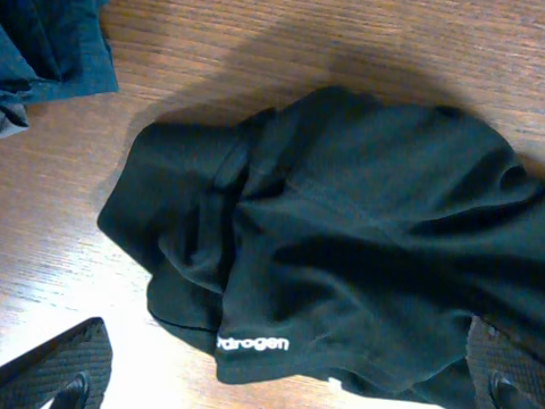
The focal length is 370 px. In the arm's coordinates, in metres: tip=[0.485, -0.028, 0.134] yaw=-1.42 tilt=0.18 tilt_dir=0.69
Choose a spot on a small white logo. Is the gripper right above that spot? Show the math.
Small white logo: at (228, 344)
Spot straight below the gripper: (309, 208)
Error right in the image ≈ -0.044 m
Error up in the image ≈ -0.081 m
Image right, in the arm's axes = (cos(yaw), sin(yaw)) = (cos(-1.42), sin(-1.42)) = (0.150, -0.989)
Image up, in the arm's axes = (-sin(yaw), cos(yaw)) = (0.989, 0.150)
Move = error right * image right + error up * image up = -0.044 * (0.150, -0.989) + (-0.081) * (0.989, 0.150) = (-0.087, 0.031) m
Goal = tip + move = (0.485, -0.028) + (-0.087, 0.031) = (0.398, 0.003) m
Distance to move = sqrt((-0.087)^2 + 0.031^2) = 0.092 m
Lined up (within 0.02 m)? 0.092 >= 0.02, so no
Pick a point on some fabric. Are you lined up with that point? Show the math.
Fabric: at (337, 225)
Spot straight below the gripper: (309, 208)
Error right in the image ≈ 0.016 m
Error up in the image ≈ -0.013 m
Image right, in the arm's axes = (cos(yaw), sin(yaw)) = (cos(-1.42), sin(-1.42)) = (0.150, -0.989)
Image up, in the arm's axes = (-sin(yaw), cos(yaw)) = (0.989, 0.150)
Move = error right * image right + error up * image up = 0.016 * (0.150, -0.989) + (-0.013) * (0.989, 0.150) = (-0.010, -0.018) m
Goal = tip + move = (0.485, -0.028) + (-0.010, -0.018) = (0.475, -0.046) m
Distance to move = sqrt((-0.010)^2 + (-0.018)^2) = 0.021 m
Lined up (within 0.02 m)? 0.021 >= 0.02, so no
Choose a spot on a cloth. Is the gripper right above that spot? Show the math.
Cloth: at (42, 64)
Spot straight below the gripper: (309, 208)
Error right in the image ≈ -0.137 m
Error up in the image ≈ 0.072 m
Image right, in the arm's axes = (cos(yaw), sin(yaw)) = (cos(-1.42), sin(-1.42)) = (0.150, -0.989)
Image up, in the arm's axes = (-sin(yaw), cos(yaw)) = (0.989, 0.150)
Move = error right * image right + error up * image up = -0.137 * (0.150, -0.989) + 0.072 * (0.989, 0.150) = (0.051, 0.146) m
Goal = tip + move = (0.485, -0.028) + (0.051, 0.146) = (0.536, 0.118) m
Distance to move = sqrt(0.051^2 + 0.146^2) = 0.155 m
Lined up (within 0.02 m)? 0.155 >= 0.02, so no
